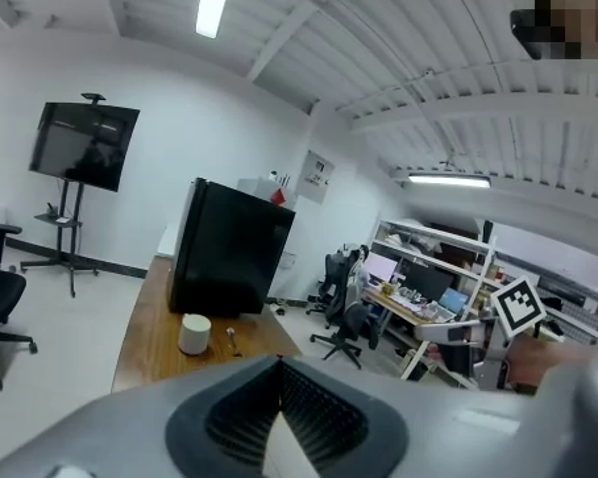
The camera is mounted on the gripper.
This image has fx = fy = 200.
camera to the container seen at (195, 332) distance pls -> 0.44 m
Depth to the point at (402, 298), please. -> 2.41 m
Can you tell if the point at (326, 228) is more than 7 m away from the camera? Reply YES or NO. -> NO
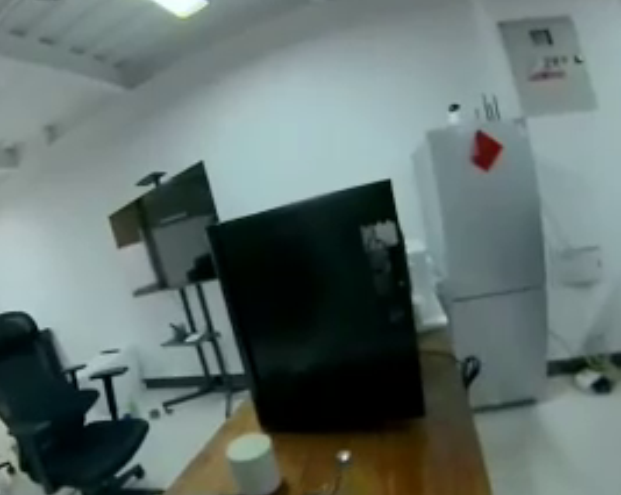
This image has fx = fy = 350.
camera to the point at (87, 263) distance pls -> 3.05 m
Depth to the container seen at (252, 468), please. -> 0.49 m
Can you tell if the point at (115, 180) is more than 6 m away from the camera? Reply YES or NO. -> NO
